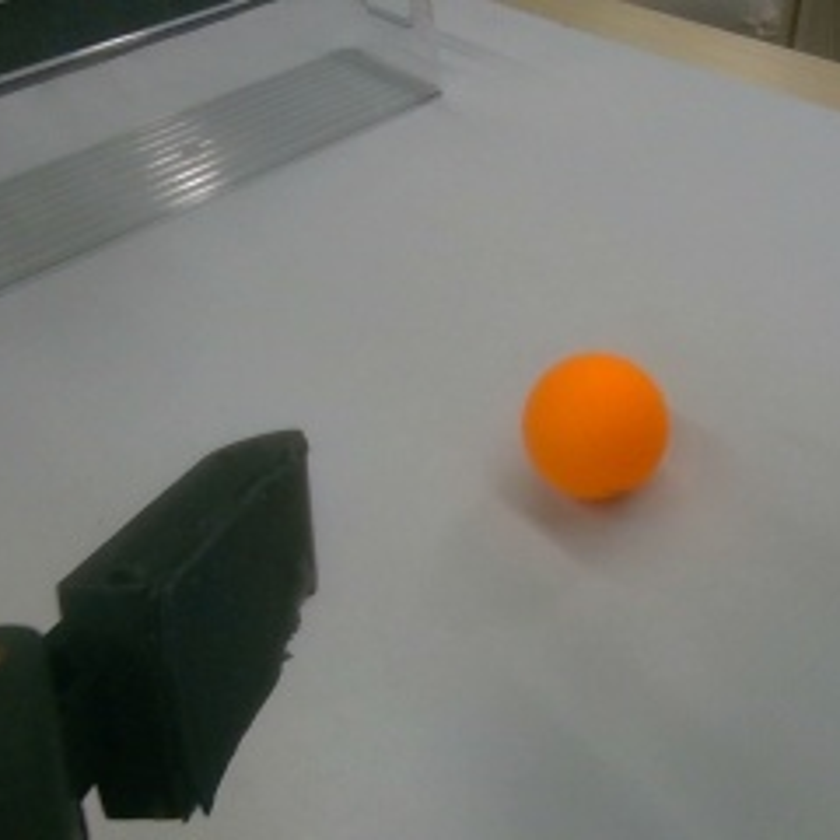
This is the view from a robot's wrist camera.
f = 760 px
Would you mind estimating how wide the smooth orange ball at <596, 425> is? 3.8 centimetres
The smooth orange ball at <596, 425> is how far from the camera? 19.6 centimetres
